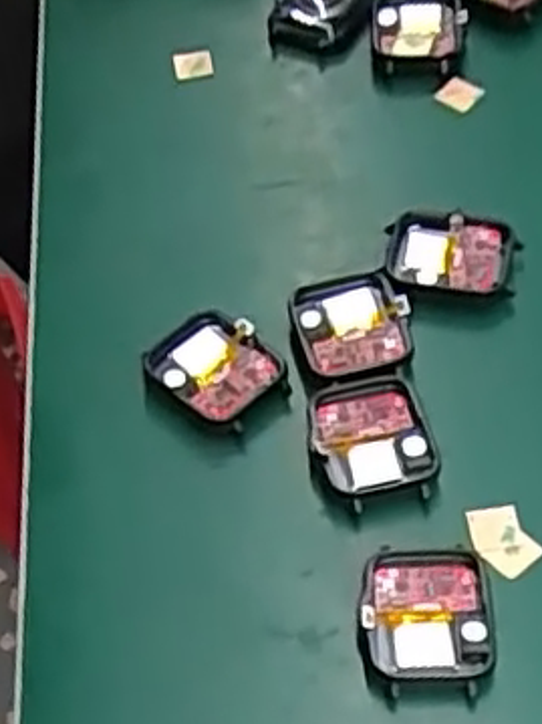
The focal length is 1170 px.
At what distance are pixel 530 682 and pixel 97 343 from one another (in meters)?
0.190

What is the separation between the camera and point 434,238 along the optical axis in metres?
0.434

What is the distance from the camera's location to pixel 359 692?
340 mm

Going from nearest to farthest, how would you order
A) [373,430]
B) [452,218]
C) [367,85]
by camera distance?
[373,430]
[452,218]
[367,85]

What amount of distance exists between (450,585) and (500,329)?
11.5cm

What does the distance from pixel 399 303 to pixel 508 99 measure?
0.435 feet

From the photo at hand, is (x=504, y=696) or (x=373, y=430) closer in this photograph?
(x=504, y=696)

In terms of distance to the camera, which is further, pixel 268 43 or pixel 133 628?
pixel 268 43

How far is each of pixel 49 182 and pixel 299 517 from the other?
0.603ft

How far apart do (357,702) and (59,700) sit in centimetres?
8.9

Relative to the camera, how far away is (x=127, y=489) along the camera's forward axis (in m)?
0.388

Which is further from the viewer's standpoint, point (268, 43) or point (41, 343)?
point (268, 43)

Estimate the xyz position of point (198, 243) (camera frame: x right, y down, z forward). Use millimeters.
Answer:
(-27, -43, 443)

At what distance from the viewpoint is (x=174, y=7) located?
0.548 metres

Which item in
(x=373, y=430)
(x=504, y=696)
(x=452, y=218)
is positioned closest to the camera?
(x=504, y=696)

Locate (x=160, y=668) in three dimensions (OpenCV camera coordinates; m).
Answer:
(-0.033, 0.092, 0.346)

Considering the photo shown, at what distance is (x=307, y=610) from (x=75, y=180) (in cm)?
20.9

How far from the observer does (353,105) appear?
496 millimetres

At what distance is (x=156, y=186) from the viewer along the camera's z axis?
47.5cm

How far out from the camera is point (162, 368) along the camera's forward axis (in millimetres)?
409

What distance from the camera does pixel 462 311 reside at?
42.6 centimetres

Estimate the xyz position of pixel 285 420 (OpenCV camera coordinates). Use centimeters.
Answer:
(0.5, 2.0, 40.5)

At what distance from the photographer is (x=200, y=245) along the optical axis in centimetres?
44.2
